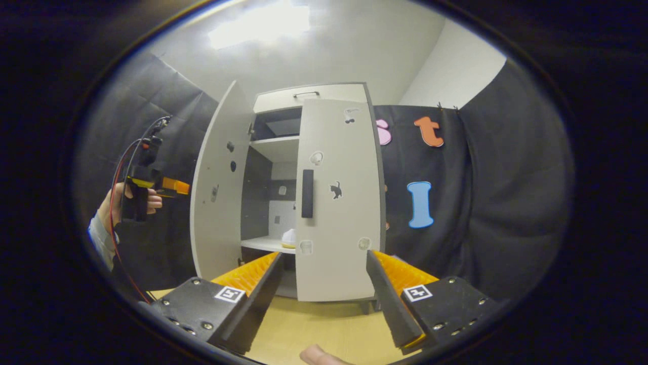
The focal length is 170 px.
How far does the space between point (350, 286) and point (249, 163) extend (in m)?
0.640

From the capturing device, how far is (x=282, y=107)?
0.606 meters

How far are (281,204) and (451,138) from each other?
1.244m

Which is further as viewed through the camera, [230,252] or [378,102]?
[378,102]

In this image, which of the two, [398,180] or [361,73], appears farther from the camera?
[361,73]

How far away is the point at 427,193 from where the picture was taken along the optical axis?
33.27 inches

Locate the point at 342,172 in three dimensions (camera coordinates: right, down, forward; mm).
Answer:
(53, -45, 463)

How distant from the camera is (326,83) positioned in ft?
2.052

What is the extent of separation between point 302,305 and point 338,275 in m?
0.318

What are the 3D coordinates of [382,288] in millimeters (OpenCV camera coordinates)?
(43, 84, 90)

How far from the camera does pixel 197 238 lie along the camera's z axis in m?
0.307

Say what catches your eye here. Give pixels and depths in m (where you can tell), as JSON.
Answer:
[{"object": "wooden desk", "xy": [324, 324]}, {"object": "cat sticker", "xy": [334, 189], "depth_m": 0.448}, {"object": "black handle", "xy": [307, 193], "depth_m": 0.419}, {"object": "pale shoe", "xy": [289, 237], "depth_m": 0.504}]

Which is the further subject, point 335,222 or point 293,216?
point 293,216

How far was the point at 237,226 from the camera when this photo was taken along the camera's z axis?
19.85 inches

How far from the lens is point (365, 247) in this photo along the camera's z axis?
0.418 m

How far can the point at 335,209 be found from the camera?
435 millimetres

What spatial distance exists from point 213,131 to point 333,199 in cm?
43.1

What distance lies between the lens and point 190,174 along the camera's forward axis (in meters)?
0.693
